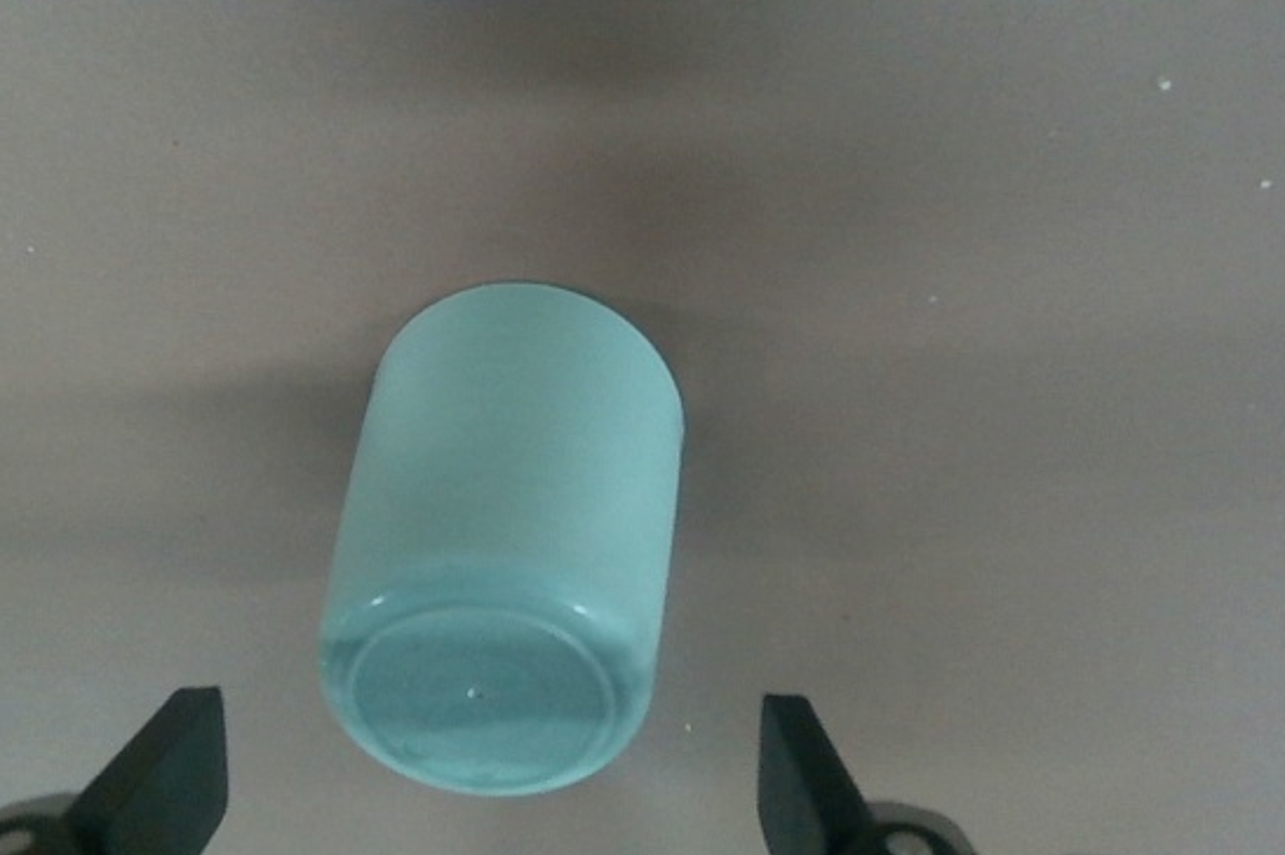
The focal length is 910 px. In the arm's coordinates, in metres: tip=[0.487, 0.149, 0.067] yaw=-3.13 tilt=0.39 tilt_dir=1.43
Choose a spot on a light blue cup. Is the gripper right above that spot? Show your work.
Light blue cup: at (496, 593)
Spot straight below the gripper: (502, 715)
Offset right in the picture ≈ 0.001 m
Offset up in the picture ≈ 0.038 m
Picture right, in the arm's axes = (cos(yaw), sin(yaw)) = (cos(-3.13), sin(-3.13)) = (-1.000, -0.012)
Picture up, in the arm's axes = (-sin(yaw), cos(yaw)) = (0.012, -1.000)
Move = offset right × picture right + offset up × picture up = 0.001 × (-1.000, -0.012) + 0.038 × (0.012, -1.000) = (-0.001, -0.038) m
New position = tip + move = (0.487, 0.149) + (-0.001, -0.038) = (0.486, 0.111) m
Length of the move = √((-0.001)² + (-0.038)²) = 0.038 m
Lined up (within 0.02 m)? 0.038 ≥ 0.02, so no
